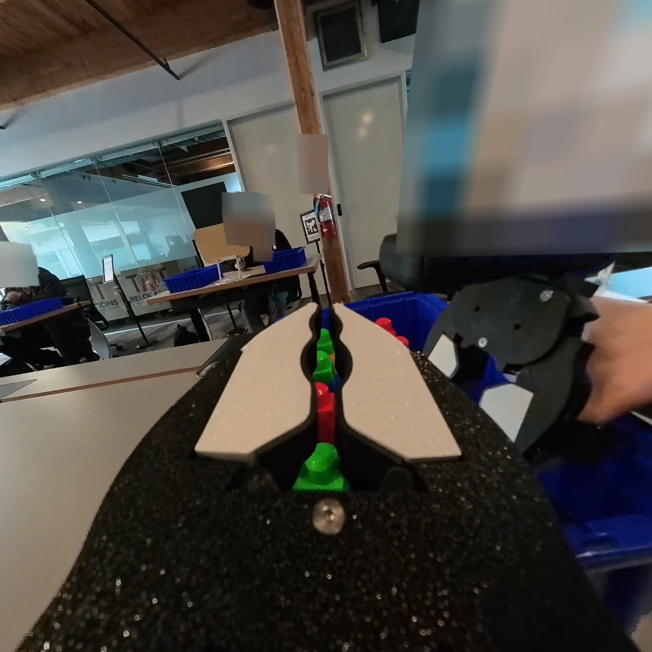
Prompt: Estimate how far point (153, 40) lies from point (214, 51) in the physical scene. A rough figure will do.
Response: I'd say 64 centimeters.

Prompt: From the camera, how far is point (214, 51)? A rough figure will do.
Response: 310 centimeters or so.

Prompt: What's the camera depth reading for point (166, 539)? A rough figure will do.
Response: About 5 centimeters from the camera.

Prompt: What's the distance to point (153, 40) from the camera position? A rough figure will do.
Response: I'd say 302 centimeters.

Prompt: Give the depth of point (463, 448) relative to the camera. A rough figure will do.
Response: About 7 centimeters from the camera.

Prompt: In the actual world, point (289, 98) is how far from point (285, 377)? A rough figure will do.
Response: Somewhere around 413 centimeters.

Prompt: Point (463, 448) is how far from point (166, 539)? A rough figure will do.
Response: Approximately 6 centimeters.

Prompt: please estimate depth for point (289, 98)
A rough figure will do.
Response: I'd estimate 320 centimeters.

